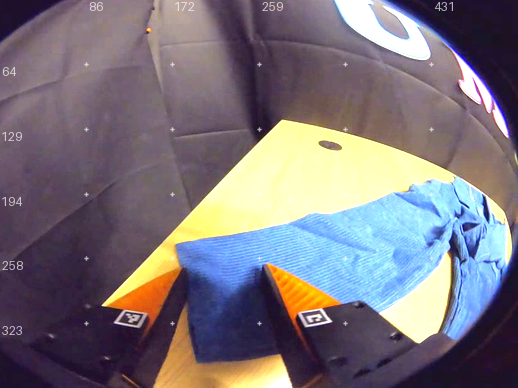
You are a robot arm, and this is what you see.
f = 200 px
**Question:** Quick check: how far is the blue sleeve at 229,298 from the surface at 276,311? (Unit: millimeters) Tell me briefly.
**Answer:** Looks like 51 mm.

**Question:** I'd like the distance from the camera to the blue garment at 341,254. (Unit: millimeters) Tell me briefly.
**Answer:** It's roughly 181 mm from the lens.

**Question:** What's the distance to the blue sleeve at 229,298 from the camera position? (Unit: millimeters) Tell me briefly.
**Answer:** The camera is 133 mm from the blue sleeve at 229,298.

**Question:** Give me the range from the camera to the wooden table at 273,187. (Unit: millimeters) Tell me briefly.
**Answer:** Around 286 mm.

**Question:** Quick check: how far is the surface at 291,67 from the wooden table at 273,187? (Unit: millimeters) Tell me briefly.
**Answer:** Somewhere around 420 mm.

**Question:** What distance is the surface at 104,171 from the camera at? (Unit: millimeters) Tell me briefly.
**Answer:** Around 362 mm.

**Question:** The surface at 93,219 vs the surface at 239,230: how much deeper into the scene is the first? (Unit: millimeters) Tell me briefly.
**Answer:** Looks like 139 mm.

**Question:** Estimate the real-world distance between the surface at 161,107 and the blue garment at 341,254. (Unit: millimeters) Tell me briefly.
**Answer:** The distance is about 575 mm.

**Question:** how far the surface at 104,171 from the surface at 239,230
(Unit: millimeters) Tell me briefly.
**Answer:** I get 382 mm.

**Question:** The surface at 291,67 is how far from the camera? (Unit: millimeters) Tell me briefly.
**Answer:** Roughly 443 mm.

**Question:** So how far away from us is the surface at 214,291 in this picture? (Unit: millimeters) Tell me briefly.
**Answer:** That's 137 mm.

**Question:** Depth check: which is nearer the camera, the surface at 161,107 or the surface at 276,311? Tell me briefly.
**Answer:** The surface at 276,311 is nearer the lens.

